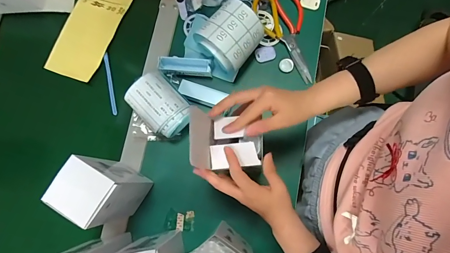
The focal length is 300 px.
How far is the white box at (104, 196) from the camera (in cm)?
46.3
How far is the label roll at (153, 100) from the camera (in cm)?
53.3
